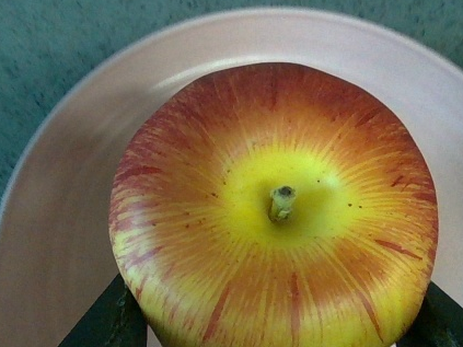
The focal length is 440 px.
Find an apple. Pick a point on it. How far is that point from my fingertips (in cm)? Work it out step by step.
Where the fingertips would meet: at (259, 270), depth ≈ 10.2 cm
Apple: at (273, 209), depth ≈ 8.1 cm
Ahead = object depth − fingertip depth = 8.1 − 10.2 = -2.1 cm
Right of the fingertips ≈ 0.1 cm
Down from the fingertips ≈ -1.6 cm
Straight-line distance = √(ahead² + right² + down²) = √((-2.1)² + 0.1² + (-1.6)²) = 2.6 cm
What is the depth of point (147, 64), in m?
0.178
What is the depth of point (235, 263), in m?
0.075
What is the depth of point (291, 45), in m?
0.183
